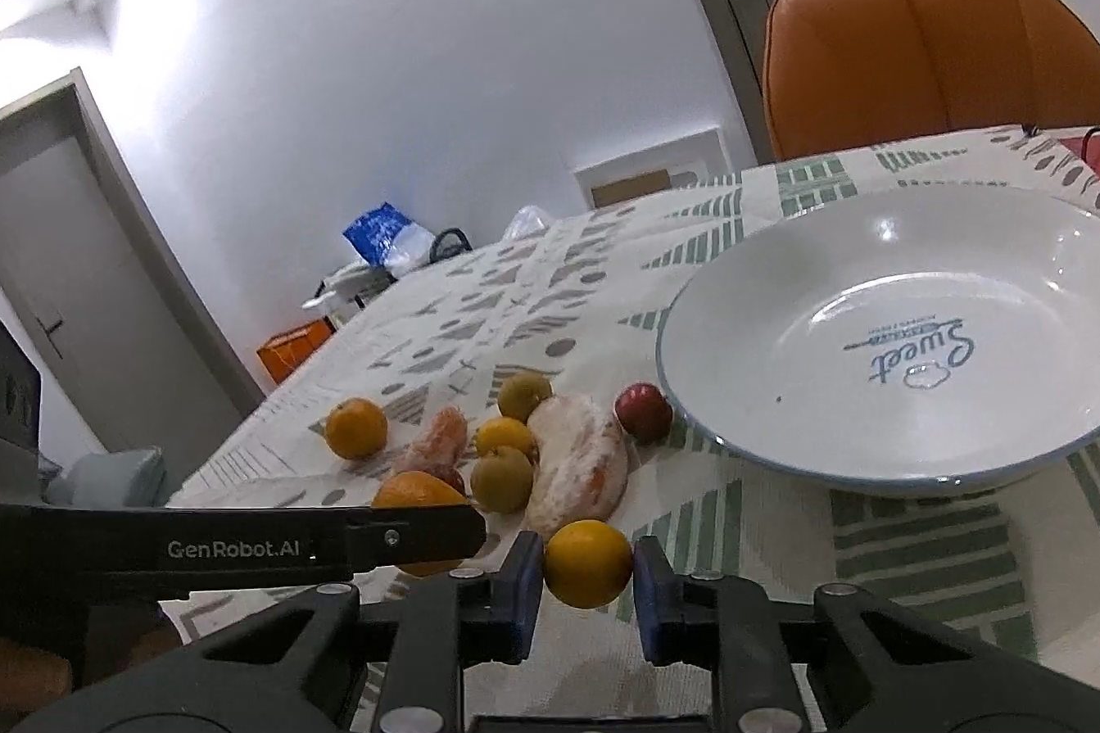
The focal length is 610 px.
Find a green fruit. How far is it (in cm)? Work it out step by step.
Pixel: (504, 475)
Edges: (502, 447), (502, 513)
Size in the image = 513 − 447 = 66 px
Physical size ≈ 2.7 cm
Depth = focal length × physical size ÷ size in the image = 610 × 2.7 ÷ 66 = 25.0 cm
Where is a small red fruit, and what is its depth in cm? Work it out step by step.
Pixel: (645, 412)
Edges: (627, 388), (662, 438)
Size in the image = √((662 − 627)² + (438 − 388)²) = 61 px
Physical size ≈ 2.5 cm
Depth = focal length × physical size ÷ size in the image = 610 × 2.5 ÷ 61 = 25.0 cm
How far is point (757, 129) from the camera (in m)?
1.540
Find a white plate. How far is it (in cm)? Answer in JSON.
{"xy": [945, 338], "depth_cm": 22.4}
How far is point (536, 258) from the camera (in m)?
0.518
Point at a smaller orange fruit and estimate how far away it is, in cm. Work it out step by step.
Pixel: (586, 560)
Edges: (588, 520), (588, 608)
Size in the image = 608 − 520 = 88 px
Physical size ≈ 1.9 cm
Depth = focal length × physical size ÷ size in the image = 610 × 1.9 ÷ 88 = 13.2 cm
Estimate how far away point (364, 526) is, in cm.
14.7
